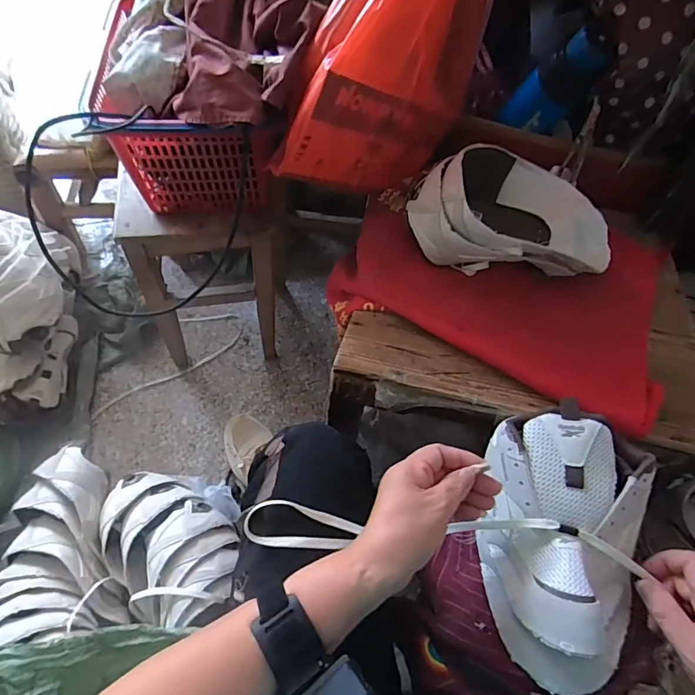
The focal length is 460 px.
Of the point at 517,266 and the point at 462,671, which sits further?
the point at 517,266

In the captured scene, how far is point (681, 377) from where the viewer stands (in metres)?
0.512

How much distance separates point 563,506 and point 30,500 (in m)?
0.773

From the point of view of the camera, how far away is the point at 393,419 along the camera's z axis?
2.311ft

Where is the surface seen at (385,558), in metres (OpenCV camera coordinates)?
(0.027, 0.153, 0.332)

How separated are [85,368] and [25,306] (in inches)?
8.53

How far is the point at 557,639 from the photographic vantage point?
0.355m

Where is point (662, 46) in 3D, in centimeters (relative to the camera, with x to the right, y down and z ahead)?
(33.9, -32.3, 49.2)

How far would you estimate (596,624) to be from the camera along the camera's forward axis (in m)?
0.358

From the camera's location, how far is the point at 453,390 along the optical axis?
1.644ft

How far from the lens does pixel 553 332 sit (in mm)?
627

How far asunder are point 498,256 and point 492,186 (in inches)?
4.99

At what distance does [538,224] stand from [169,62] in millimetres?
501

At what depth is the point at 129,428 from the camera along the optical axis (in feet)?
3.093

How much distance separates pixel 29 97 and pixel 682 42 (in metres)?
1.503

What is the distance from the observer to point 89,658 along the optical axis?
60.5cm

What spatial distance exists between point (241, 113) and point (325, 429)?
0.364m

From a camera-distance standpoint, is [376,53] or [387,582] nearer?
[387,582]

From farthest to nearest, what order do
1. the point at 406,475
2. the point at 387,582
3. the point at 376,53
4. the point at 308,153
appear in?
1. the point at 308,153
2. the point at 376,53
3. the point at 406,475
4. the point at 387,582

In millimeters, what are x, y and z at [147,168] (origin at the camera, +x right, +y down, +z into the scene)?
(-263, -235, 601)

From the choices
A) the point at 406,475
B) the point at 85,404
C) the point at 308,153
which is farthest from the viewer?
the point at 85,404

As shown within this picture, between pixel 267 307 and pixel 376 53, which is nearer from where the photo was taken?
pixel 376 53

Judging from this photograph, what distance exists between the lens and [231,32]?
0.554 meters
